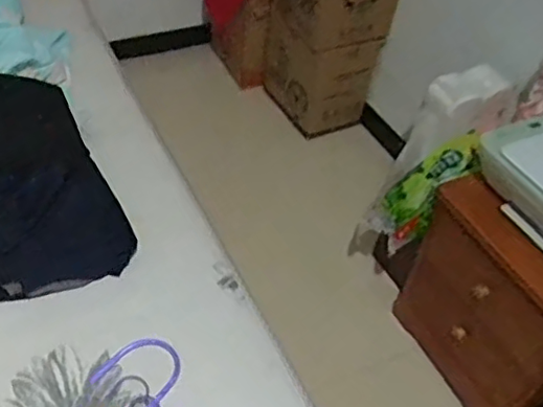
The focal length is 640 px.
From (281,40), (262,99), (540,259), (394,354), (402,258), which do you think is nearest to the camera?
(540,259)

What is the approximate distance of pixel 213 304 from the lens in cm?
118.4

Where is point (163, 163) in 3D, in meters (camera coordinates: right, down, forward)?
(-0.227, -0.084, 1.333)

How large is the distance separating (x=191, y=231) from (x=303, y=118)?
3.397ft

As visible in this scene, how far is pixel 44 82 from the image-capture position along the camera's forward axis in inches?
59.28

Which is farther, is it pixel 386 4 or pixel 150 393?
pixel 386 4

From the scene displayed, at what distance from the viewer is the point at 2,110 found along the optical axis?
1.368 meters

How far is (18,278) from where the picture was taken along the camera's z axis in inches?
44.76

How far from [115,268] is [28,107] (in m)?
0.471

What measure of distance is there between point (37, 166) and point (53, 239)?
20.8 cm

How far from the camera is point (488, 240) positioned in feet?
4.485

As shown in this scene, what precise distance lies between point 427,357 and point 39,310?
100.5 centimetres

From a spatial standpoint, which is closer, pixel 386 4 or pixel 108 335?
pixel 108 335

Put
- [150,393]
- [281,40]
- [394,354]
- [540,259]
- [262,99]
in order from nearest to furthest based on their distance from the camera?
[150,393]
[540,259]
[394,354]
[281,40]
[262,99]

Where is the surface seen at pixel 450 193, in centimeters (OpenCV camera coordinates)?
(37.0, -2.3, 137.9)

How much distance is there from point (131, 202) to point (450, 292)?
0.773 metres

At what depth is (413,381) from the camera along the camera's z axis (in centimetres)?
170.3

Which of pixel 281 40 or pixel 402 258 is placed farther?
pixel 281 40

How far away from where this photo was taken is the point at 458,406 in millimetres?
1587

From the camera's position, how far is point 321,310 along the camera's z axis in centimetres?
188.8

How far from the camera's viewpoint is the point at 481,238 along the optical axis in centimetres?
137.5

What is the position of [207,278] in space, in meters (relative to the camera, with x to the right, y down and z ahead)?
(-0.122, 0.143, 1.213)

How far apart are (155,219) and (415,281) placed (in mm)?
703
